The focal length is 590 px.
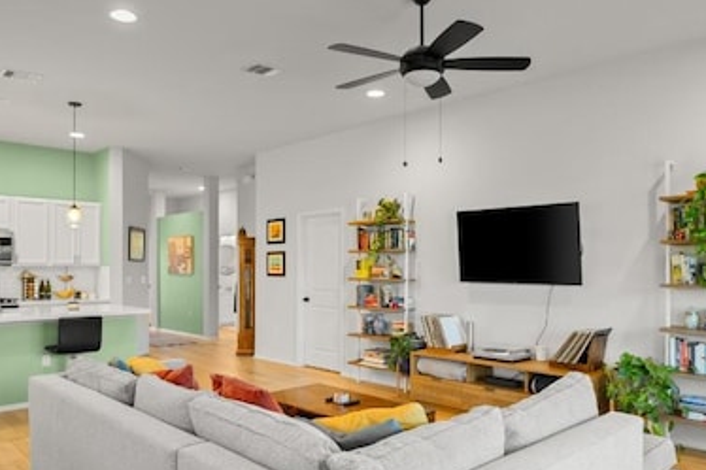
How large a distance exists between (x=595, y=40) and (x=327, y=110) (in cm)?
267

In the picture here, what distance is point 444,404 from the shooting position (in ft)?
17.4

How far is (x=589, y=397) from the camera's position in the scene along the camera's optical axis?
2.64 meters

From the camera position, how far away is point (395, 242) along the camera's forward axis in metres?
6.30

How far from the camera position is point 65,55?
14.8 feet

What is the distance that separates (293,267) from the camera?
7585mm

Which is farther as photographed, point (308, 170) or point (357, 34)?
point (308, 170)

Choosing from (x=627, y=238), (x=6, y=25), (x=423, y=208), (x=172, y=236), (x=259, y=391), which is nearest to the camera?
(x=259, y=391)

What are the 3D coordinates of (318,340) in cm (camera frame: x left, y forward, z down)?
(44, 732, 133)

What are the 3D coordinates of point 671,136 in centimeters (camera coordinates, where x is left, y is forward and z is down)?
(-237, 447, -72)

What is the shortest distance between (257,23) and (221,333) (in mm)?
8352

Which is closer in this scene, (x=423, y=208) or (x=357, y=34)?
(x=357, y=34)

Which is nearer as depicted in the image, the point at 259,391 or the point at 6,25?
the point at 259,391

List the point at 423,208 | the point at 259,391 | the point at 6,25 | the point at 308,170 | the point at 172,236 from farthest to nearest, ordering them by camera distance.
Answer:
the point at 172,236 > the point at 308,170 > the point at 423,208 > the point at 6,25 > the point at 259,391

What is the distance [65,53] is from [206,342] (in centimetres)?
647

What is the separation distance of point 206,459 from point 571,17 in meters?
3.51

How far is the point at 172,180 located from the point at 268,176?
380cm

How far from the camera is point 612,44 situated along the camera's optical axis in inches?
173

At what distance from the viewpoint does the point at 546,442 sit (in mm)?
2231

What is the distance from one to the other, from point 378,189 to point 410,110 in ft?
3.07

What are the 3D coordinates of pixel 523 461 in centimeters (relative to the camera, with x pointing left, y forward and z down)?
(-59, 200, 78)

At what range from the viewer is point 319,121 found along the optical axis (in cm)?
654

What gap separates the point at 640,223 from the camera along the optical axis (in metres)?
4.61
